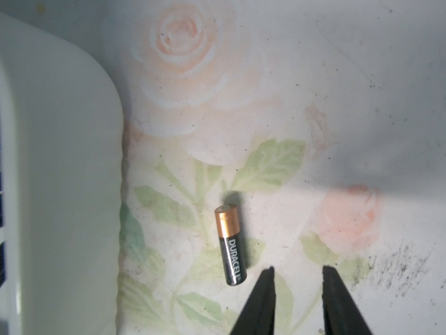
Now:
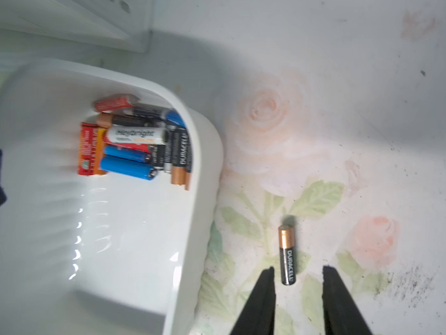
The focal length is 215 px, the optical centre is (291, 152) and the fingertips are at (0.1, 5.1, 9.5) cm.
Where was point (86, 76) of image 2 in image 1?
out of view
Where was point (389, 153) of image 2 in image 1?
[367, 92]
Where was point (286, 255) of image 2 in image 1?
[228, 246]
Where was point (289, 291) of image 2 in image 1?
[241, 290]
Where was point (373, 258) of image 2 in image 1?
[349, 240]
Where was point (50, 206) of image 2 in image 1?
out of view
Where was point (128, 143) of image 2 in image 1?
out of view
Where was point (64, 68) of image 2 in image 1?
out of view
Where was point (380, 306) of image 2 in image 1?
[360, 299]
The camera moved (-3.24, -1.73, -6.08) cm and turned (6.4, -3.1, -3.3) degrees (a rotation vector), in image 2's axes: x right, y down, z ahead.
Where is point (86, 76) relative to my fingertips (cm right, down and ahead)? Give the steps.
Match in image 1: out of view, so can't triangulate
Depth ≈ 15.4 cm
Right of the camera ≈ -14.8 cm
Down from the camera ≈ -5.1 cm
From the fingertips = (right, down, depth) - fingertips = (-14.8, -5.1, 15.4) - (0.1, 5.1, 9.5) = (-14.9, -10.2, 5.9) cm
Would the fingertips close on that exact spot? no
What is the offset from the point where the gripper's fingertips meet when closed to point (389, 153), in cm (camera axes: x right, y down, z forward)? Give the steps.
Match in image 1: (367, 92)
Lens distortion: small, but non-square pixels can throw off triangulation
Depth ≈ 19.3 cm
Right of the camera = (x - centre x) * depth / focal length = (389 - 291) * 19.3 / 215 = 8.8 cm
Down from the camera = (y - centre y) * depth / focal length = (153 - 152) * 19.3 / 215 = 0.1 cm
From the fingertips = (right, down, depth) - fingertips = (8.8, 0.1, 19.3) - (0.1, 5.1, 9.5) = (8.7, -5.0, 9.8) cm
Would the fingertips close on that exact spot? no
